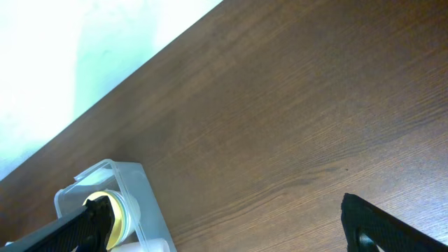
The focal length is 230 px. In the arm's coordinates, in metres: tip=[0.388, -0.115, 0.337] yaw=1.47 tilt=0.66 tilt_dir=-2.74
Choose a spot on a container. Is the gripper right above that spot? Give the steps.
Container: at (117, 178)
Spot straight below the gripper: (289, 169)
Offset right in the picture ≈ -0.314 m
Offset up in the picture ≈ -0.023 m
Picture right, in the arm's axes = (cos(yaw), sin(yaw)) = (cos(1.47), sin(1.47)) = (0.101, 0.995)
Picture up, in the arm's axes = (-sin(yaw), cos(yaw)) = (-0.995, 0.101)
Move = offset right × picture right + offset up × picture up = -0.314 × (0.101, 0.995) + (-0.023) × (-0.995, 0.101) = (-0.009, -0.315) m
New position = tip + move = (0.388, -0.115) + (-0.009, -0.315) = (0.379, -0.430) m
Distance to move = √((-0.009)² + (-0.315)²) = 0.315 m
Lined up (within 0.02 m)? 0.315 ≥ 0.02, so no
